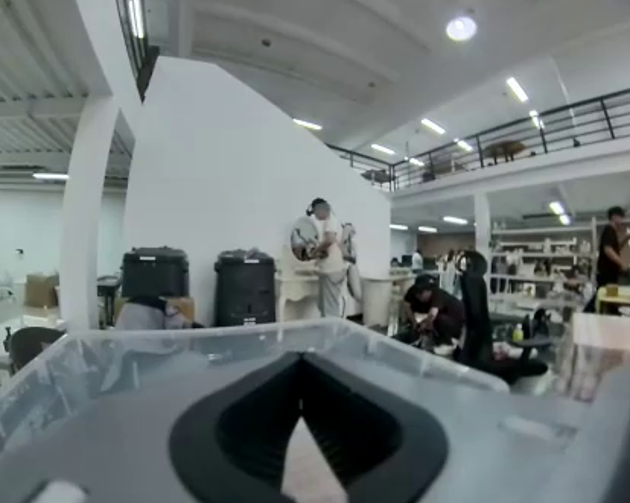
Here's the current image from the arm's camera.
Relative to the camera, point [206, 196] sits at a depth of 2.5 m.
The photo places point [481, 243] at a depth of 4.2 m.
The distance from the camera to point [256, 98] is 2.8 m.
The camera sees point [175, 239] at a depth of 2.3 m.
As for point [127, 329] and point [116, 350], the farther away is point [127, 329].
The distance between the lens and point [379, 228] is 3.9 m.
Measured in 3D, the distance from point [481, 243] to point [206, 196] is 5.0 m.
